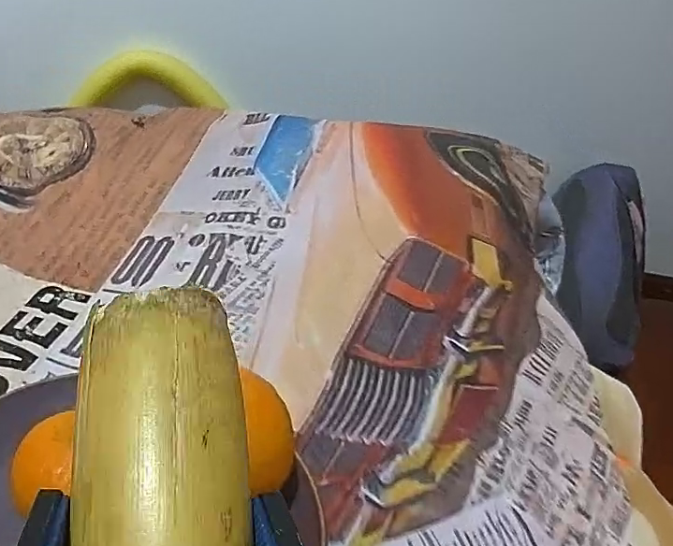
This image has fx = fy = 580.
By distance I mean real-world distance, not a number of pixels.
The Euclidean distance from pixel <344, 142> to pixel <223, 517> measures 450 mm.
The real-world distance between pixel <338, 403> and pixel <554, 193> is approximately 1214 mm.
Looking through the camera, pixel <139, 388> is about 106 mm away.
